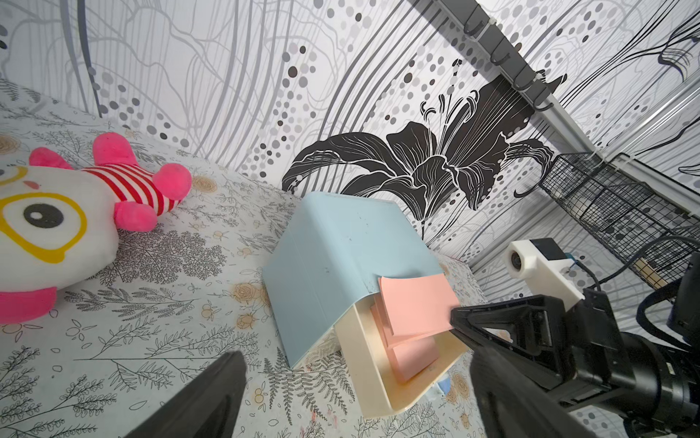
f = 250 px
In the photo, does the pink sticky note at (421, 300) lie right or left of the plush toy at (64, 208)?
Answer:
Right.
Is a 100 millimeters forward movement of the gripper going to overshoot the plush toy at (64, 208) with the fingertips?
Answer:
No.
